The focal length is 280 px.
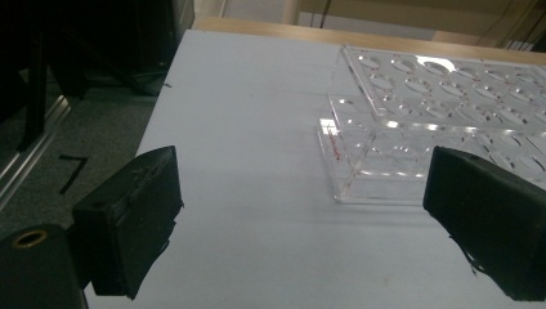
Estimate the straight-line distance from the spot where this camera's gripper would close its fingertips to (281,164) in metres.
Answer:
0.093

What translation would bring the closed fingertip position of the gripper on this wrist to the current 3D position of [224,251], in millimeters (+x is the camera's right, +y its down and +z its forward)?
(-36, 51, 42)

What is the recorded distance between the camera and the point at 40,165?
960 millimetres

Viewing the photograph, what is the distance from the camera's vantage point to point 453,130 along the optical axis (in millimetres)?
147

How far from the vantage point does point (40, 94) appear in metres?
1.013

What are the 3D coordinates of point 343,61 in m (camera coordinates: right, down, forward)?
(0.048, -0.064, 0.191)

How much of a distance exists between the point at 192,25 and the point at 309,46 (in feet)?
5.415

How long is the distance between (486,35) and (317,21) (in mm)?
909

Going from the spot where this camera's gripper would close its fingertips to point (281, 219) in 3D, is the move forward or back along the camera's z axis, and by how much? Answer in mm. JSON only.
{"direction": "forward", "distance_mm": 61}

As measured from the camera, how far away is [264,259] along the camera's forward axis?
6.03 inches

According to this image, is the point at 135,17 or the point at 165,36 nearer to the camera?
the point at 135,17

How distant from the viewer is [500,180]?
71 millimetres

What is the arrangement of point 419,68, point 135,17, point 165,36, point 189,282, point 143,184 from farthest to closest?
point 165,36
point 135,17
point 419,68
point 189,282
point 143,184

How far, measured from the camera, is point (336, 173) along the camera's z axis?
19.8 cm

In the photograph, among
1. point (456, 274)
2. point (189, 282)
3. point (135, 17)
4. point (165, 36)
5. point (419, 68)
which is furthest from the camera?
point (165, 36)

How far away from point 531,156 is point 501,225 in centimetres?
16.8

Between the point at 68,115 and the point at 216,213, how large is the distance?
128.3cm

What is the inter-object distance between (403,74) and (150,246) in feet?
0.568

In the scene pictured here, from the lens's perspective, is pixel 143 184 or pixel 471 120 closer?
pixel 143 184

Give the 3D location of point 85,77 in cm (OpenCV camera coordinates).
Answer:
(-83.3, -34.2, 123.7)

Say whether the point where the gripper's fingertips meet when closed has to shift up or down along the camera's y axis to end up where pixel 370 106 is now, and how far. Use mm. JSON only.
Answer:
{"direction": "up", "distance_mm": 27}

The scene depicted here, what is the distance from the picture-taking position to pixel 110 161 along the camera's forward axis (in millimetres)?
1016

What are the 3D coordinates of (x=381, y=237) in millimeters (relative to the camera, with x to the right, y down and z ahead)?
(68, 51, 172)

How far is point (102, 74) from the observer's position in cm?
128.8

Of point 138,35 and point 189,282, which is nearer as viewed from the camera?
point 189,282

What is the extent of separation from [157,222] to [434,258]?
164mm

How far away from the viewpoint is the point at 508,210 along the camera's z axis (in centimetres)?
6.8
